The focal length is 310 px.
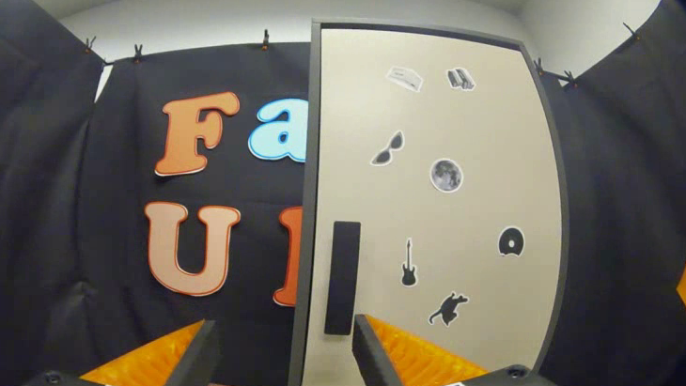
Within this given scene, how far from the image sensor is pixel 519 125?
1.242ft

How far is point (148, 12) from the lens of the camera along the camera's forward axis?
1441 millimetres

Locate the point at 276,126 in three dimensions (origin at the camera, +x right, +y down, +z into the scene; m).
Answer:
(-0.201, -0.236, 0.892)

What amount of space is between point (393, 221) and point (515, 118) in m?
0.256

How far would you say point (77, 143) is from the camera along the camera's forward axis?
0.709 metres

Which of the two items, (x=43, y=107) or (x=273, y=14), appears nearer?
(x=43, y=107)

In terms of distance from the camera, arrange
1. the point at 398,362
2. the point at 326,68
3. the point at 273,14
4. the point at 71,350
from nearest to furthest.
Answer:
the point at 398,362 → the point at 326,68 → the point at 71,350 → the point at 273,14

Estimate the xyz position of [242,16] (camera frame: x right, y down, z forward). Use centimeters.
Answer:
(-59.8, -133.1, 157.9)

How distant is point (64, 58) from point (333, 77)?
999 millimetres

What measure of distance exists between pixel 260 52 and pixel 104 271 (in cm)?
105.7

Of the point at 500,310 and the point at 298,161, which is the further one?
the point at 298,161

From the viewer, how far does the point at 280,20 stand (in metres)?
1.617

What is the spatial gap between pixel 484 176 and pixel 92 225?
1046mm

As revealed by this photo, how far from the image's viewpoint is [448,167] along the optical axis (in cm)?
36.5

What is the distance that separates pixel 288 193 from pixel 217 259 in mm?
295

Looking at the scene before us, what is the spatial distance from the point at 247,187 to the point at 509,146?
2.234 ft

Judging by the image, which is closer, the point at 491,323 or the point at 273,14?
the point at 491,323

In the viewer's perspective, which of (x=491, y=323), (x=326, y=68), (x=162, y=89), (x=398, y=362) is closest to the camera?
(x=398, y=362)

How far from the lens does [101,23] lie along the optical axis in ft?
4.445

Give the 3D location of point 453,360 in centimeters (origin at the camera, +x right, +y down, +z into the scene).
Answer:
(4.7, 7.2, 9.4)

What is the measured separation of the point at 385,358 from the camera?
0.103 m

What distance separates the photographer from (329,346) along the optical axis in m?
0.324

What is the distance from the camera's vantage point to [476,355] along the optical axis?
1.030 feet
